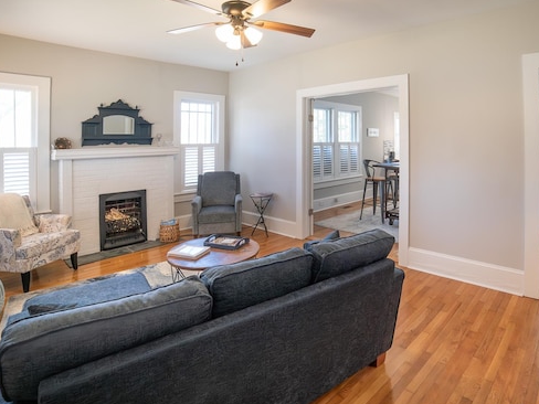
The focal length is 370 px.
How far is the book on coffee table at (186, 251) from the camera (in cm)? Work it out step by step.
Edge pixels: (168, 251), (206, 253)
Physical size ≈ 32.6 cm
Size in the image = sqrt((206 - 168)^2 + (253 - 251)^2) = 38 px
Distance = focal length * physical size / size in the image = 370 * 32.6 / 38 = 317.4 cm
